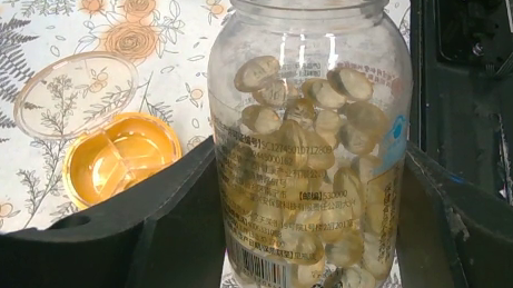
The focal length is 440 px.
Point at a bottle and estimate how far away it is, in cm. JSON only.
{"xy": [311, 66], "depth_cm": 9.0}
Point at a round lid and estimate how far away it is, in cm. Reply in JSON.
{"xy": [69, 99], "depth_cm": 32.4}
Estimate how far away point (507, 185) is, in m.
0.325
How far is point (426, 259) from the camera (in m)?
0.095
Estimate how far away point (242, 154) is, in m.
0.099
